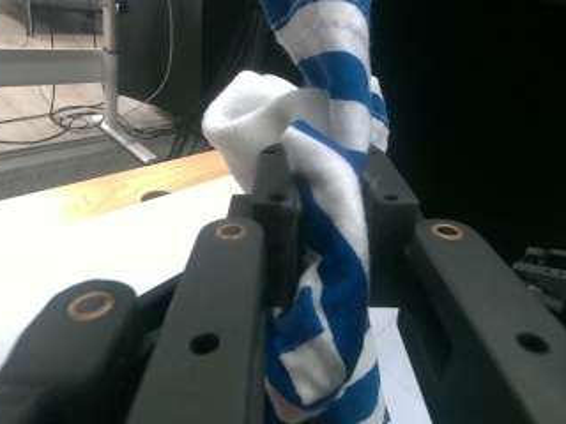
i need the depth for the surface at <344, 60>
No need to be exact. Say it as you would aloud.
Four inches
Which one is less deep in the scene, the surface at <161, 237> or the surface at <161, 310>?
The surface at <161, 310>
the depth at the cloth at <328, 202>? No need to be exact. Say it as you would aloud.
Three inches
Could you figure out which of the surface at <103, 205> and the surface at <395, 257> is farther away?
The surface at <103, 205>
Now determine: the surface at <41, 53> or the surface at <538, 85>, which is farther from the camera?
The surface at <41, 53>
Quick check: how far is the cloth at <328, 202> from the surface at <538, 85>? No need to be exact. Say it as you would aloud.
Forty inches
